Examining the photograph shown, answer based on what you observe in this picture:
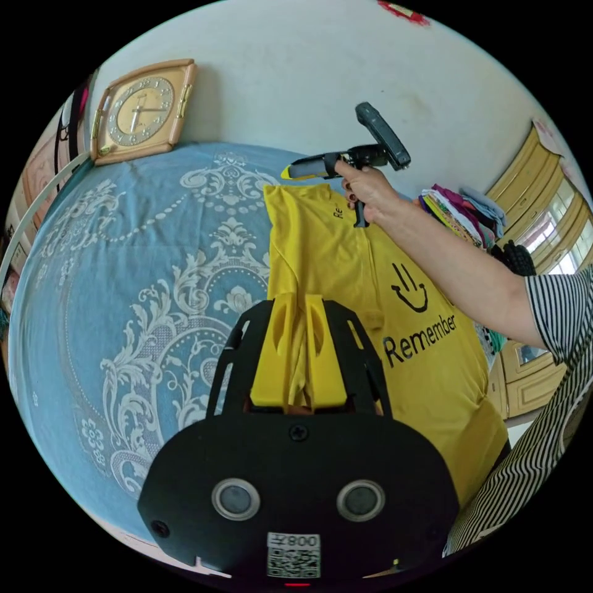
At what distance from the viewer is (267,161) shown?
1.811 ft

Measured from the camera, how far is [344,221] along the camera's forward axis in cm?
47.8

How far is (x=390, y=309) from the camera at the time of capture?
36.5 centimetres

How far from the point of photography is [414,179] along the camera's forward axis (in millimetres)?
895

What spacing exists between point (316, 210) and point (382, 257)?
0.23 metres

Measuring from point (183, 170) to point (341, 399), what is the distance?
0.69 meters

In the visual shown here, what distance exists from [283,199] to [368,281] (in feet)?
1.05

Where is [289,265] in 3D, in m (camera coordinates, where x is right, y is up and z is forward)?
(-0.017, 0.066, 0.324)

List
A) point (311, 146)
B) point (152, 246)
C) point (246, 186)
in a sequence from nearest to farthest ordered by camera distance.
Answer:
point (152, 246), point (246, 186), point (311, 146)

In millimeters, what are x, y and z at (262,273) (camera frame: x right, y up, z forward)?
(-66, 49, 312)

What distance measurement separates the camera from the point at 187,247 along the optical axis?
11.19 inches

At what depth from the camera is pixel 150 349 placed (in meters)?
0.19

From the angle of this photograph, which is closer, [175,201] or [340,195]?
[175,201]

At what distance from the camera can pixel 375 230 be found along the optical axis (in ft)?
1.71

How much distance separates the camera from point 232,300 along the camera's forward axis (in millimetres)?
268

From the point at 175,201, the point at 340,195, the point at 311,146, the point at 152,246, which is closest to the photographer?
the point at 152,246

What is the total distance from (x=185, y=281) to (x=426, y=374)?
1.726ft

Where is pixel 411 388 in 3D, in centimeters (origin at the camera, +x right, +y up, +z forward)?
(23.1, -18.0, 28.5)

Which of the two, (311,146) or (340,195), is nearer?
(340,195)

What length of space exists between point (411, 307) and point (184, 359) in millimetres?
495

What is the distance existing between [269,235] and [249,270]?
11.0cm

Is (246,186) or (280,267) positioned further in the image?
(246,186)

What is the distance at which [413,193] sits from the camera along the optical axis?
3.310 ft
